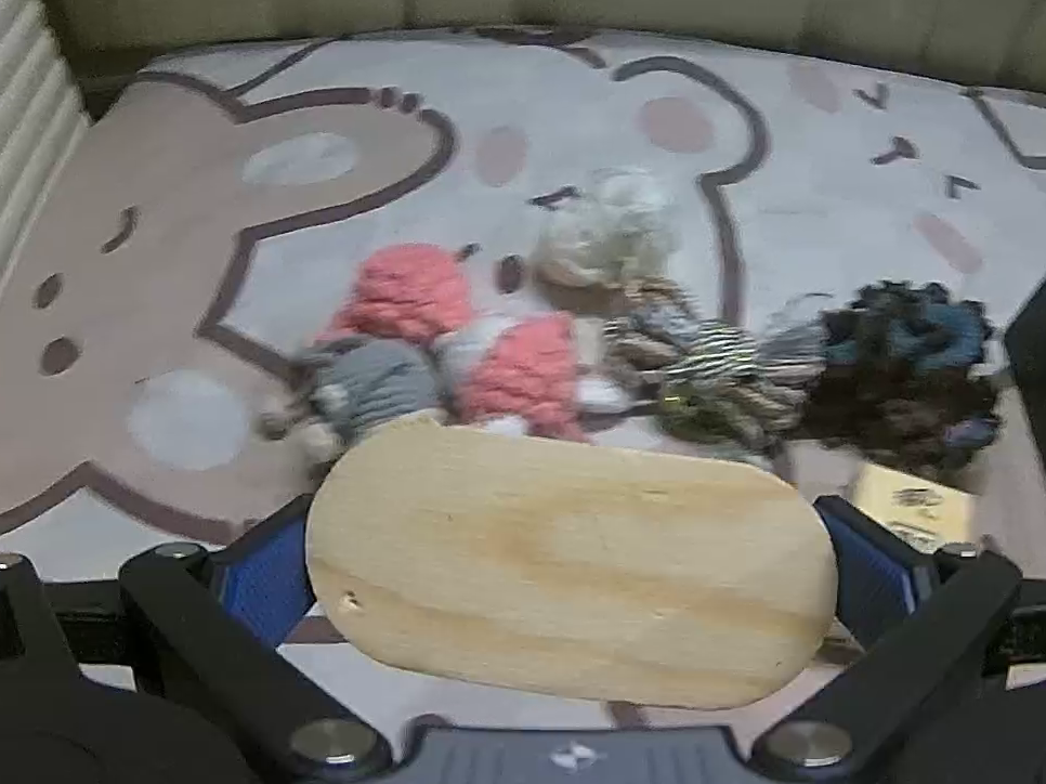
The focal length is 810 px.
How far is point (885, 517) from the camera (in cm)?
29.3
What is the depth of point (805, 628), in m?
0.12
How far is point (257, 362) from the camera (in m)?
0.35
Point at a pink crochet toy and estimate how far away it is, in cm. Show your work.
Pixel: (407, 292)
Edge pixels: (395, 339), (403, 244)
Span in pixels = sqrt((403 - 395)**2 + (339 - 244)**2) = 95 px
True span ~ 4.0 cm
Distance = focal length * true span / span in pixels = 810 * 4.0 / 95 = 34.1 cm
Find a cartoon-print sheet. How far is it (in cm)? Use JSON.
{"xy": [214, 214], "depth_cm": 40.9}
